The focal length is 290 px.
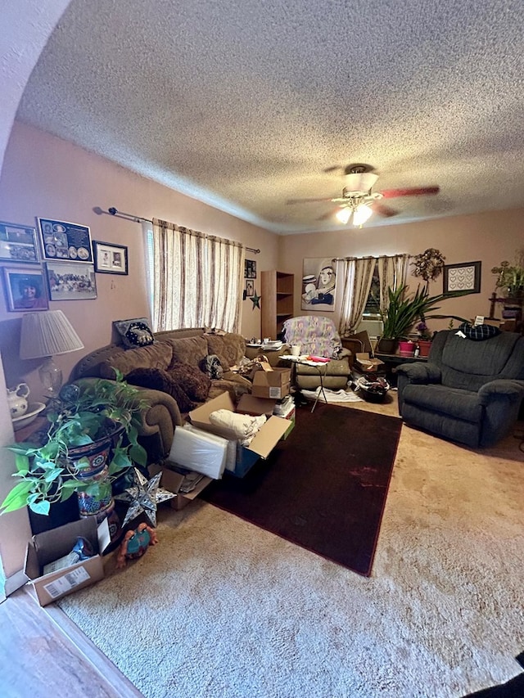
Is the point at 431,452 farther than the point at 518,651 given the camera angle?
Yes

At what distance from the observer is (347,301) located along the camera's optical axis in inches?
193

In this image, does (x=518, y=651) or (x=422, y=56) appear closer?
(x=518, y=651)

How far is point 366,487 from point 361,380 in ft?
6.69

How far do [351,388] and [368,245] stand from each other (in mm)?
2295

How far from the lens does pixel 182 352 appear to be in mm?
3033

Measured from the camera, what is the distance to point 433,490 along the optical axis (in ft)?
6.81

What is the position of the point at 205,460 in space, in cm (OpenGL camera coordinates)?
(-37, -73, -195)

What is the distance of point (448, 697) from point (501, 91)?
8.82ft

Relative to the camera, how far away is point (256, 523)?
1785 millimetres

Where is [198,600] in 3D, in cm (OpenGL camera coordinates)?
(-29, -114, -133)

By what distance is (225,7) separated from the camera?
3.57 feet

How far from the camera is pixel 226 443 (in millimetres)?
1979

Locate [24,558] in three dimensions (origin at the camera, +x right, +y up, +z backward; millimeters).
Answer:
(-1153, -1016, -1429)

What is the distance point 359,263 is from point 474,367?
2353 millimetres

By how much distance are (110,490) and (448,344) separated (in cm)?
355

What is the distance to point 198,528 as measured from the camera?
175 cm

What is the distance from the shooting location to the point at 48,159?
2.06m

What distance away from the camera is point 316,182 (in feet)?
9.41

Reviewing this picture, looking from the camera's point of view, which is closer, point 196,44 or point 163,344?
point 196,44

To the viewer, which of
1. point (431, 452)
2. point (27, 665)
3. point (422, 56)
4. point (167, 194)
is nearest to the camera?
point (27, 665)

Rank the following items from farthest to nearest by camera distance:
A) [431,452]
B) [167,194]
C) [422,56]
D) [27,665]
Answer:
[167,194] > [431,452] > [422,56] > [27,665]

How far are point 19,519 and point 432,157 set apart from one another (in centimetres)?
353
